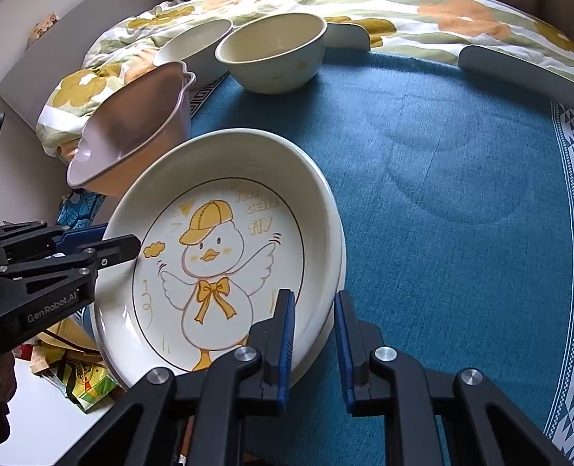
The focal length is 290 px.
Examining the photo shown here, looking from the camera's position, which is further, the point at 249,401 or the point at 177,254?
the point at 177,254

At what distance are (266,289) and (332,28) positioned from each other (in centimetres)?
28.2

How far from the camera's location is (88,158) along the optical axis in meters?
0.24

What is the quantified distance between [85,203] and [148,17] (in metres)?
1.22

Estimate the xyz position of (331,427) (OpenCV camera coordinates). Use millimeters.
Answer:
(24, 114, 137)

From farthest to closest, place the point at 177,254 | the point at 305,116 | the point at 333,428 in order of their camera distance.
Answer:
the point at 305,116, the point at 177,254, the point at 333,428

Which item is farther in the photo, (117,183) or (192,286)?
(117,183)

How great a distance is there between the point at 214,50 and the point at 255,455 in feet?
1.21

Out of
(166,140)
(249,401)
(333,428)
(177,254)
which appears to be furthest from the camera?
(166,140)

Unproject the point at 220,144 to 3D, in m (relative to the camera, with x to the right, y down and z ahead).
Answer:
(-0.046, -0.059, 0.182)

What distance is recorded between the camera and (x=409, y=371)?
6.8 cm

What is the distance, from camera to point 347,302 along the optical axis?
105 millimetres

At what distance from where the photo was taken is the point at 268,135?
0.16 meters

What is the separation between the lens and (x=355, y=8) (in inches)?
24.71

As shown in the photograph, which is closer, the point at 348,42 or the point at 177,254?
the point at 177,254

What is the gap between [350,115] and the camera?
0.23 m

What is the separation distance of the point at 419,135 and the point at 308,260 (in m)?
0.14

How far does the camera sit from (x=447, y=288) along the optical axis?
153mm

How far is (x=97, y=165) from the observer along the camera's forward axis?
0.25m

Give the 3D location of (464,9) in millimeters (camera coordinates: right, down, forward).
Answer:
(513, -674, 524)

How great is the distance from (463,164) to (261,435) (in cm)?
23.8

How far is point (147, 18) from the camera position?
91.2 centimetres

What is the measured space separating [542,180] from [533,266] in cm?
7.8
